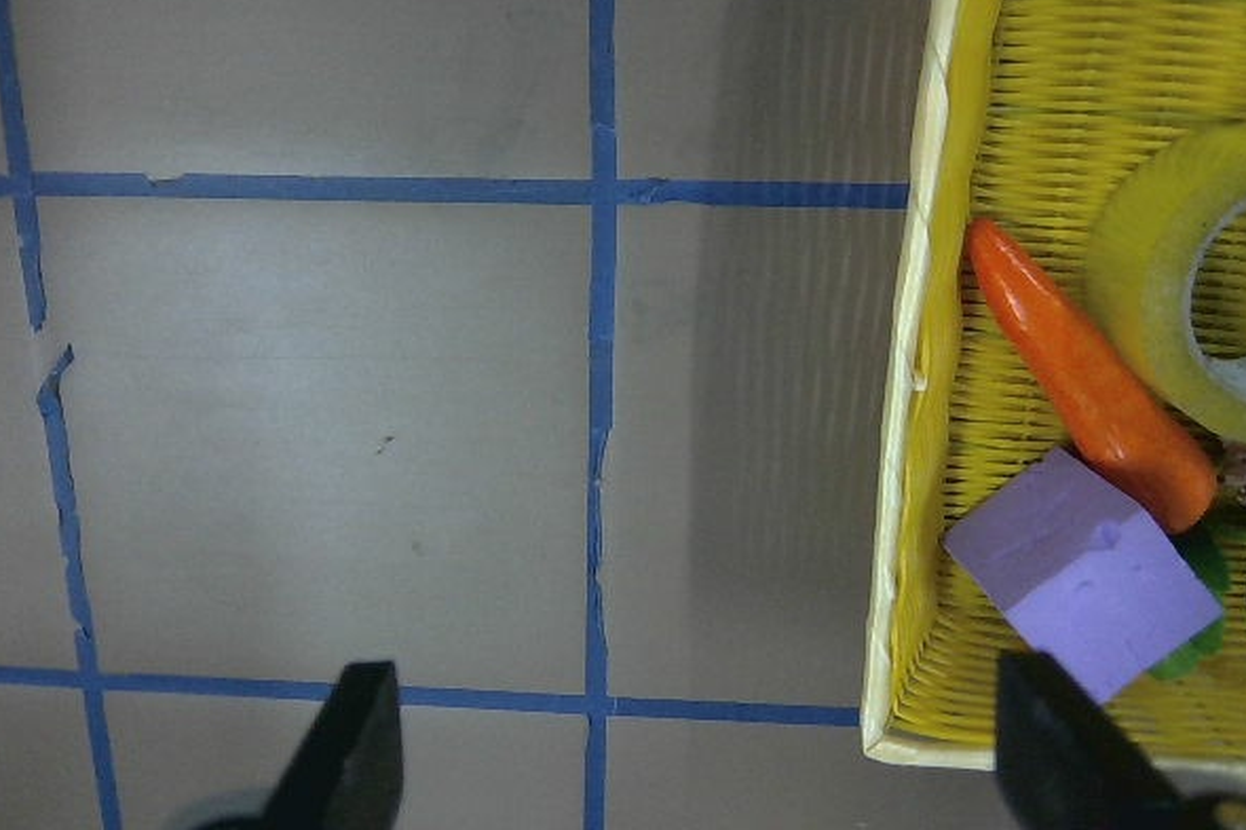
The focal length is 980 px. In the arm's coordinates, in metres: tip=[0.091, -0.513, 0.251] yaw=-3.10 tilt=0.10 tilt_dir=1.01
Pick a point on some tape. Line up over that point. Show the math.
Tape: pixel (1156, 229)
Going straight down, the gripper lands at: (686, 350)
Error right in the picture: about 0.162 m
Error up in the picture: about 0.051 m
Picture right, in the arm's axes = (cos(yaw), sin(yaw)) = (cos(-3.10), sin(-3.10)) = (-0.999, -0.042)
Picture up, in the arm's axes = (-sin(yaw), cos(yaw)) = (0.042, -0.999)
Move = error right * picture right + error up * picture up = 0.162 * (-0.999, -0.042) + 0.051 * (0.042, -0.999) = (-0.160, -0.058) m
Target = tip + move = (0.091, -0.513) + (-0.160, -0.058) = (-0.069, -0.571) m
Length of the move = sqrt((-0.160)^2 + (-0.058)^2) = 0.170 m
Lined up already (within 0.02 m)? 0.170 >= 0.02, so no
